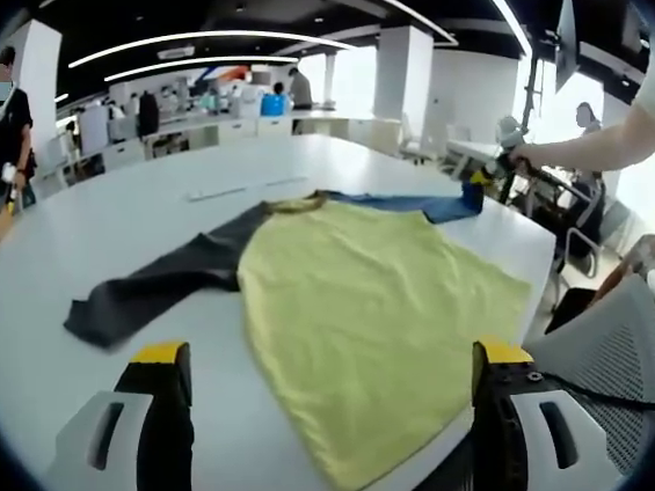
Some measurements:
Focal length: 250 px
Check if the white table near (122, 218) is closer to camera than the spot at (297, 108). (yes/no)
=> yes
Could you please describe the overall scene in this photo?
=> A long-sleeved shirt with a yellow-green body, one dark grey sleeve and one blue sleeve lies spread out on a white table, with two black, white and yellow grippers in the foreground. Behind it is a bright, open office-like room with desks, white pillars and linear ceiling lights. A few people can be seen around the room, including someone's arm reaching in from the right.
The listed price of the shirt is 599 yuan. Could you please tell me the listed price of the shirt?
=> 599 yuan
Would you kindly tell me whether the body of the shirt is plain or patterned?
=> Plain, with some wrinkles
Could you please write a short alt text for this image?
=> A multicoloured long-sleeved shirt lies on a white table in front of two grippers in a busy workspace.
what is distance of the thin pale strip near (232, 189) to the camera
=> 0.517m
